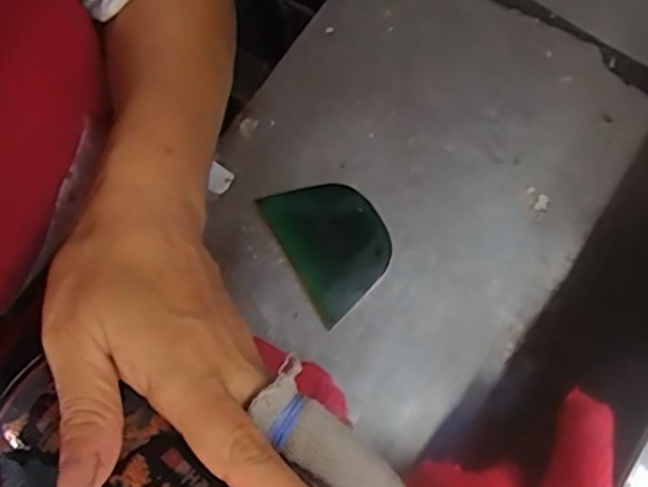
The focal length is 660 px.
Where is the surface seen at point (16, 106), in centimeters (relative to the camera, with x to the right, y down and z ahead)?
(-13.3, -5.9, 28.6)

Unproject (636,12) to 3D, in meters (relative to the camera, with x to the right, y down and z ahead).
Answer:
(0.203, -0.150, 0.430)

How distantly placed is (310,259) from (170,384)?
16.4 cm

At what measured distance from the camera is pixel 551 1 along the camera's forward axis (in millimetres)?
427

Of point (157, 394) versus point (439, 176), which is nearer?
point (157, 394)

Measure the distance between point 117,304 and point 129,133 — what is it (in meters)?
0.084

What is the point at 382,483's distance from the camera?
0.233 m

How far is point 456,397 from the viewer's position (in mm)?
361

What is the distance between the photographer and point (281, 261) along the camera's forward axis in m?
0.378

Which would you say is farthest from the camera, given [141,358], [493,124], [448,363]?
[493,124]

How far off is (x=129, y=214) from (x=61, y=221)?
0.298 ft

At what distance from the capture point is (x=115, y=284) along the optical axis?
232mm

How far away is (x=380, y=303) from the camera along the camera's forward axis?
1.227 feet

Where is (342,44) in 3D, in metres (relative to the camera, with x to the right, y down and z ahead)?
(0.012, -0.126, 0.420)

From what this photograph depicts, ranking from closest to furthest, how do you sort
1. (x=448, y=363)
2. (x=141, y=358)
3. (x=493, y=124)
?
(x=141, y=358) < (x=448, y=363) < (x=493, y=124)

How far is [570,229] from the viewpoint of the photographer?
1.262ft

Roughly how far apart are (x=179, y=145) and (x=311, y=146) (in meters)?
0.128

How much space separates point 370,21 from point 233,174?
135mm

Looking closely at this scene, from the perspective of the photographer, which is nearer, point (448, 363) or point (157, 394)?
point (157, 394)

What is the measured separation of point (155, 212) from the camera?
26.0 cm

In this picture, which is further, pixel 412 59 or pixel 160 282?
pixel 412 59

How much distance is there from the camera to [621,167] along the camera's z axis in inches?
15.66

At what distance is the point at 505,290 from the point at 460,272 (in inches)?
1.05
